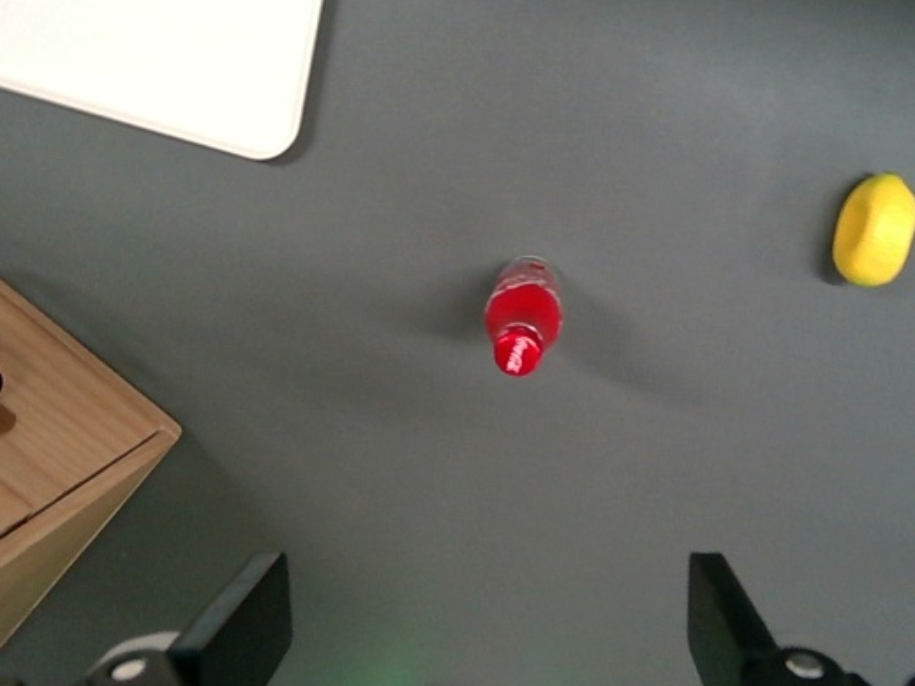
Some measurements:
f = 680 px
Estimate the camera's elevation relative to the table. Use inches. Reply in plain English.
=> The camera is 22.1 inches above the table.
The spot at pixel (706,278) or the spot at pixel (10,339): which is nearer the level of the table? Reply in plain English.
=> Of the spot at pixel (706,278) and the spot at pixel (10,339), the spot at pixel (706,278) is lower.
